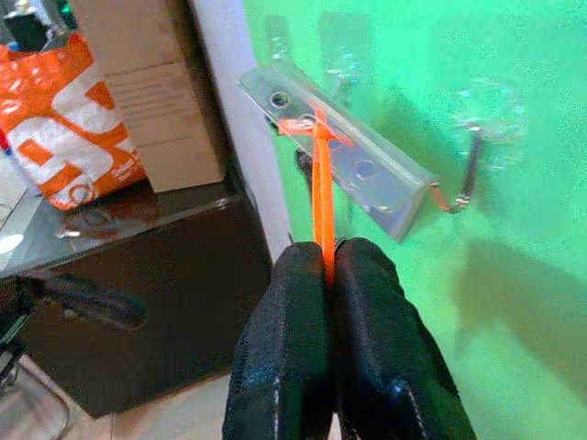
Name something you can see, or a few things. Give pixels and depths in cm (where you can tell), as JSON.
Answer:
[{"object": "bare hook", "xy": [471, 168], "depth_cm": 11.7}, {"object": "orange bag", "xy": [64, 118], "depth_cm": 79.3}, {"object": "box", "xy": [138, 82], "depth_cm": 74.6}, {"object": "orange cord", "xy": [322, 173]}]

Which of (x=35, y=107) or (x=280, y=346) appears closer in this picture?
(x=280, y=346)

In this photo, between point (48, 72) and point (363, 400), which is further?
point (48, 72)

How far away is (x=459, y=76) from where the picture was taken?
0.362 feet

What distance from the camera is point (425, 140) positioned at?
13.7 centimetres

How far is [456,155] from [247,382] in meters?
0.099

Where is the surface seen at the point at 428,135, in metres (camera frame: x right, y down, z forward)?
(0.049, -0.030, 0.134)

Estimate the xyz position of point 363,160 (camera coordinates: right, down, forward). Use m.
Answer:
(0.025, -0.020, 0.131)

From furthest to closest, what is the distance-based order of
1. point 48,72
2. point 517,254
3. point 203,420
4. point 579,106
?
point 203,420, point 48,72, point 517,254, point 579,106

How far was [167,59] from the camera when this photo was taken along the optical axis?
0.721 metres

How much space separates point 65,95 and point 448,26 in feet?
2.854

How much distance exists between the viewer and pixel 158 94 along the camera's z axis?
75.7 centimetres

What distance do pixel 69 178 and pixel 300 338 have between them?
0.938m

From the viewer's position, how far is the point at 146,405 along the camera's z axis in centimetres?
97.7

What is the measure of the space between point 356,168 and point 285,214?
375mm

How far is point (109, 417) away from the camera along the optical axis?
97.5 centimetres

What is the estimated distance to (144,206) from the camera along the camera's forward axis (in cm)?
84.1

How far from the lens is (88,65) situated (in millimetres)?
761
